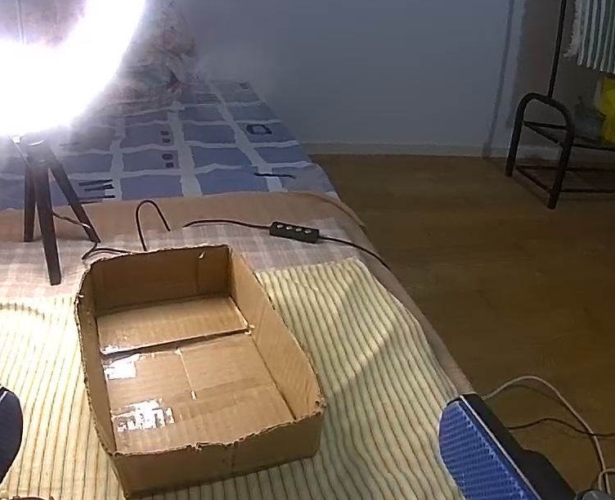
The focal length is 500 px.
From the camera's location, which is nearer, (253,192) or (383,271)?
(383,271)

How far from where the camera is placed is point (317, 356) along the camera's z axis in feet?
1.66

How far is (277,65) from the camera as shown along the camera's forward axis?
1853 mm

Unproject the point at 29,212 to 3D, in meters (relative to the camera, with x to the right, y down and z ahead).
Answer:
(-0.385, -0.053, 0.626)

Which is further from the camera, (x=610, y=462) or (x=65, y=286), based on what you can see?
(x=610, y=462)

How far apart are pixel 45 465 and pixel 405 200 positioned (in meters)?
1.55

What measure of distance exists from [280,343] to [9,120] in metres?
0.42

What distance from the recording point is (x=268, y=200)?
0.84 metres

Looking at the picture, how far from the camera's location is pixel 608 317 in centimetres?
120.4

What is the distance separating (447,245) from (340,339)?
1039 millimetres

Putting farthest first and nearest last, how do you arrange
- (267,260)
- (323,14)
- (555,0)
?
1. (555,0)
2. (323,14)
3. (267,260)

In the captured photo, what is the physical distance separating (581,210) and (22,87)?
6.459 feet

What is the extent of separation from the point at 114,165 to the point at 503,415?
92.6cm

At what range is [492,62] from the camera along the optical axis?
2.07 meters

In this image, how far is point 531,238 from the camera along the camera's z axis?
1579 mm

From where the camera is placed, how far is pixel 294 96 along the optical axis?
76.20 inches

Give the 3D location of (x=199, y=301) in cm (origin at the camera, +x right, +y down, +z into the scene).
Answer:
(-12.1, 5.9, 55.8)

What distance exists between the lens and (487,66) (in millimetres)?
2072

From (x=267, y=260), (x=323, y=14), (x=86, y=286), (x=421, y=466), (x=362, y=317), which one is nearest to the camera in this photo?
(x=421, y=466)

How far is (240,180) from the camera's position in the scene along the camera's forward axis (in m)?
0.94

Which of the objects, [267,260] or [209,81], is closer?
[267,260]

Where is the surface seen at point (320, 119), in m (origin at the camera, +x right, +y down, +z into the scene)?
(0.060, -0.528, 2.015)

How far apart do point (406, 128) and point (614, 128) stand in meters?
0.96
